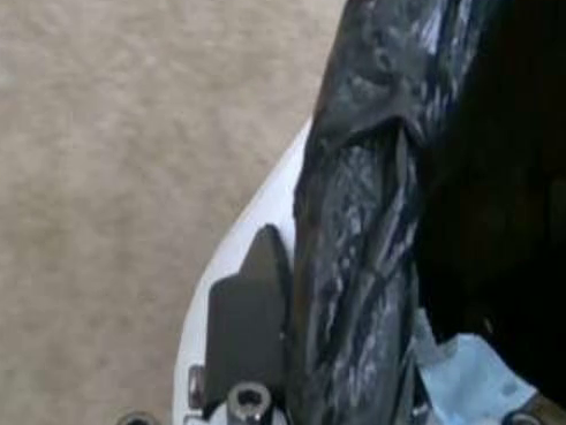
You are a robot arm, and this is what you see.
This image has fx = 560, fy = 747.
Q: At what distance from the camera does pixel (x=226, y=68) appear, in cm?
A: 44.5 cm
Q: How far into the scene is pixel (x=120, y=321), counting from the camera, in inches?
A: 13.7 in
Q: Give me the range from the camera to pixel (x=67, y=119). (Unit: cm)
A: 37.6 cm
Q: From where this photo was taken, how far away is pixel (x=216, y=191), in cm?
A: 40.5 cm
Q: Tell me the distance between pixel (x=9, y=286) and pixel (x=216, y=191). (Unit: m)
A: 0.148 m
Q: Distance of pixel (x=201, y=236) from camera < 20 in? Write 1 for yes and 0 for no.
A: 1
